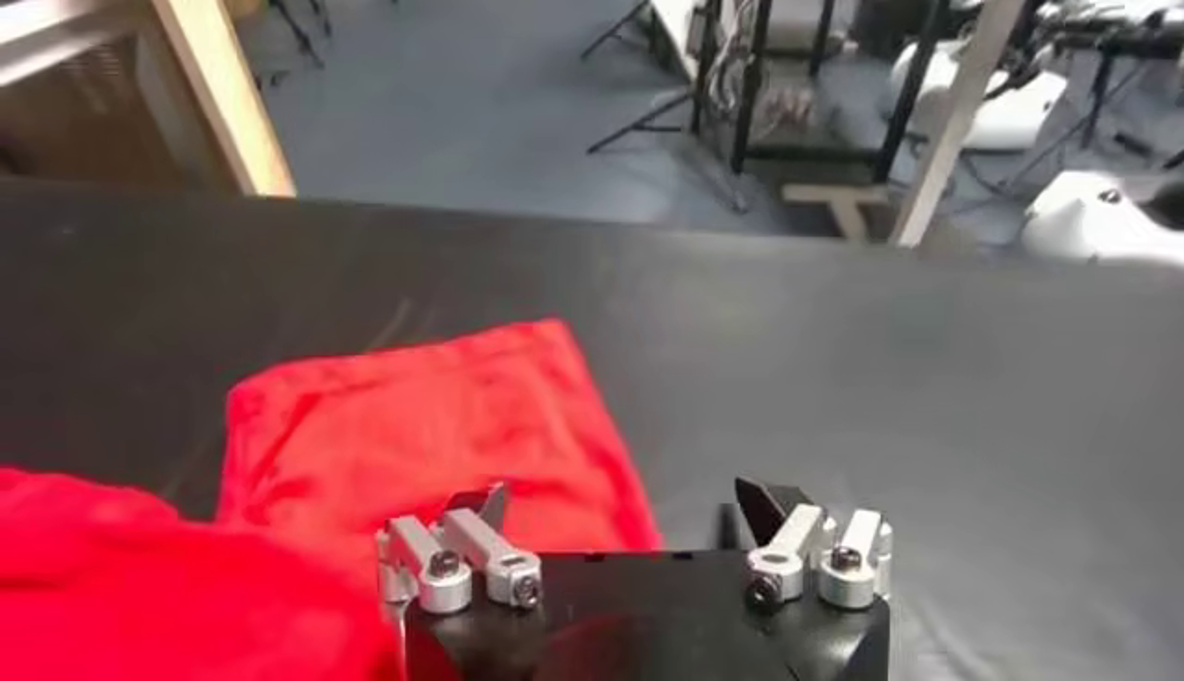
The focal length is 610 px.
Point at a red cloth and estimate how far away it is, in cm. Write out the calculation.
Pixel: (380, 432)
Edges: (222, 489), (614, 432)
Span in pixels = sqrt((614 - 222)^2 + (489 - 432)^2) = 396 px
Physical span: about 14.7 cm
Depth = focal length * physical span / span in pixels = 610 * 14.7 / 396 = 22.6 cm
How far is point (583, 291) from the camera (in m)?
0.319
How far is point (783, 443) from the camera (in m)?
0.251
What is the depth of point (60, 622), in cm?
18.8
